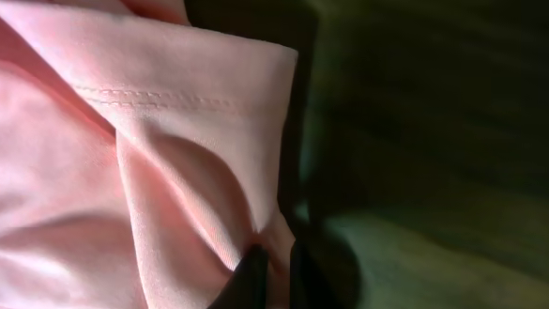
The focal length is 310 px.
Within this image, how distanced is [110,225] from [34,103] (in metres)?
0.05

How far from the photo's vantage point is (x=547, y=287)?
0.318 feet

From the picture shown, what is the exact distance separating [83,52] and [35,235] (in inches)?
3.18

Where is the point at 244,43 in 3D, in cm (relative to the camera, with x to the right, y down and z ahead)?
(-0.9, -3.2, 8.8)

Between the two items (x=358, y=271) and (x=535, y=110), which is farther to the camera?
(x=358, y=271)

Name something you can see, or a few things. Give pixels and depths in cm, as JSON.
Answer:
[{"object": "pink cloth", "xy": [121, 175], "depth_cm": 10.6}]

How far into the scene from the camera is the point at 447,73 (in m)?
0.08

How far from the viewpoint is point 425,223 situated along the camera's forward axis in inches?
3.88

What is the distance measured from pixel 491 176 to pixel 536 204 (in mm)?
16

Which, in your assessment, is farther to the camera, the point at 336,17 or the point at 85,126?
the point at 85,126

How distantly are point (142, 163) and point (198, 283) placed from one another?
0.153 feet

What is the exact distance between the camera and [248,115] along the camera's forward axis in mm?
92

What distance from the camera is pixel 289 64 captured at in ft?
0.29

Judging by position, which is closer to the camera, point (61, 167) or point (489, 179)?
point (489, 179)

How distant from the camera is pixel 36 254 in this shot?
124 mm

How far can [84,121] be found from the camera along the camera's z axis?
109mm

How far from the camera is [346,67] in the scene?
89 mm

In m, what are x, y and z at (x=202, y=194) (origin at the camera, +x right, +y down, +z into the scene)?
(-0.023, 0.013, 0.098)
